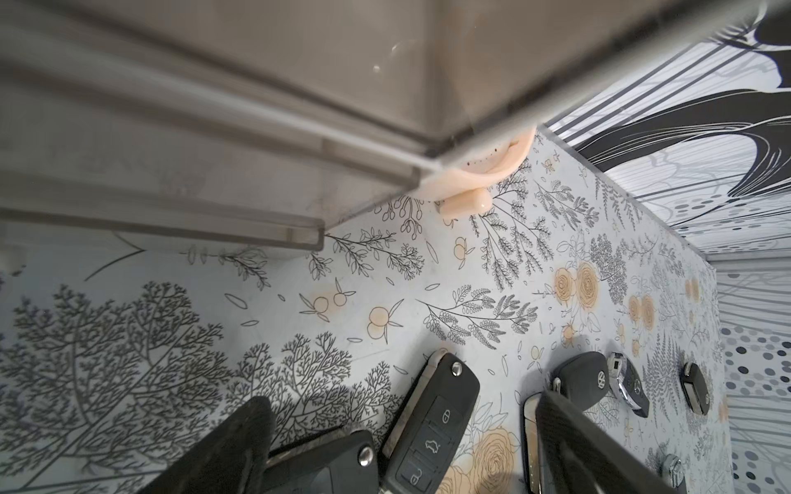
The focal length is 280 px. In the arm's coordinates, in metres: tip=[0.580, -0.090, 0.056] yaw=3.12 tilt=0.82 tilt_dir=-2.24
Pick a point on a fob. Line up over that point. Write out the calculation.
Fob: at (424, 439)
Going straight down, the gripper lands at: (350, 376)
Gap right in the image ≈ 0.032 m
Gap up in the image ≈ -0.027 m
Image right, in the arm's axes = (cos(yaw), sin(yaw)) = (cos(3.12), sin(3.12)) = (-1.000, 0.022)
Image up, in the arm's axes = (-sin(yaw), cos(yaw)) = (-0.022, -1.000)
Move = gap right × image right + gap up × image up = 0.032 × (-1.000, 0.022) + (-0.027) × (-0.022, -1.000) = (-0.031, 0.028) m
Goal = tip + move = (0.580, -0.090) + (-0.031, 0.028) = (0.549, -0.062) m
Length of the move = √((-0.031)² + 0.028²) = 0.042 m
Already lined up (within 0.02 m)? 0.042 ≥ 0.02, so no
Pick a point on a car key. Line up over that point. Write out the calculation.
Car key: at (581, 374)
Going straight down, the gripper lands at: (350, 376)
Gap right in the image ≈ 0.182 m
Gap up in the image ≈ -0.021 m
Image right, in the arm's axes = (cos(yaw), sin(yaw)) = (cos(3.12), sin(3.12)) = (-1.000, 0.022)
Image up, in the arm's axes = (-sin(yaw), cos(yaw)) = (-0.022, -1.000)
Move = gap right × image right + gap up × image up = 0.182 × (-1.000, 0.022) + (-0.021) × (-0.022, -1.000) = (-0.182, 0.025) m
Goal = tip + move = (0.580, -0.090) + (-0.182, 0.025) = (0.398, -0.065) m
Length of the move = √((-0.182)² + 0.025²) = 0.184 m
Already lined up (within 0.02 m)? 0.184 ≥ 0.02, so no
